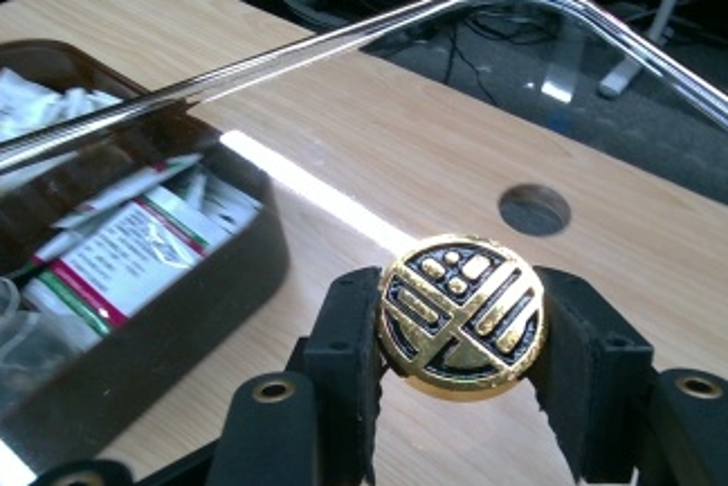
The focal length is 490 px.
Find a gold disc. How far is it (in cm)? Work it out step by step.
Location: (461, 318)
Edge pixels: (461, 237), (461, 399)
Size in the image = 399 - 237 = 162 px
Real size: about 3.0 cm
Distance = focal length * real size / size in the image = 490 * 3.0 / 162 = 9.1 cm
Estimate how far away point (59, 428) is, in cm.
20.1
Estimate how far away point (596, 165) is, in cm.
36.6
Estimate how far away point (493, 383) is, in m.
0.080
